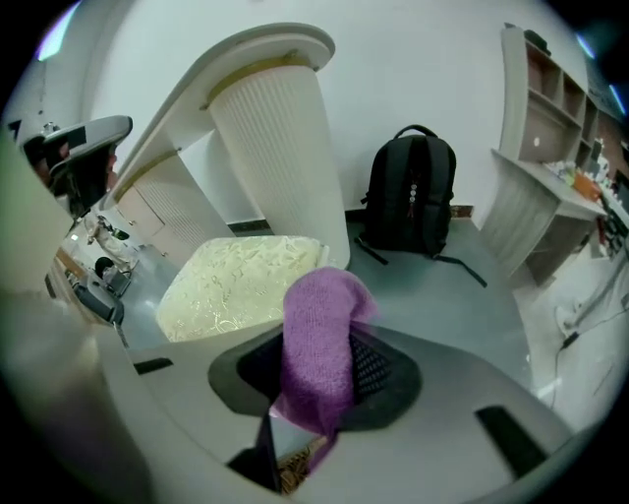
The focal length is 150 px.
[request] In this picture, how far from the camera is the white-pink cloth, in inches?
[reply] not in frame
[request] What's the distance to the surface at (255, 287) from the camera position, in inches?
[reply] approx. 7.6in
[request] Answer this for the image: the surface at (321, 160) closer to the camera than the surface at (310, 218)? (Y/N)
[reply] Y
